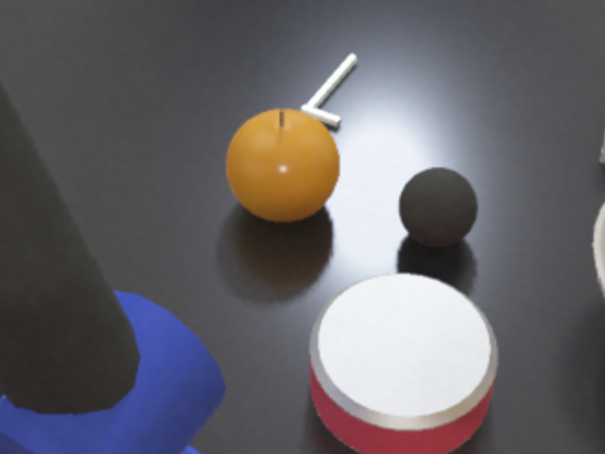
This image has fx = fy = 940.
Which of the hex key at x=326, y=92 and point x=65, y=429 is at the greater distance from the camera?
[1] the hex key at x=326, y=92
[2] point x=65, y=429
1
What's the depth of point x=512, y=291 in this frame?
[1] 19.9 cm
[2] 31.2 cm
[3] 76.6 cm
[4] 48.9 cm
4
For point x=387, y=74 and point x=37, y=412, whose distance to the camera is larger?
[1] point x=37, y=412
[2] point x=387, y=74
2
Of point x=216, y=210 and point x=285, y=57, which lies nearer to the camera?
[1] point x=216, y=210
[2] point x=285, y=57
1
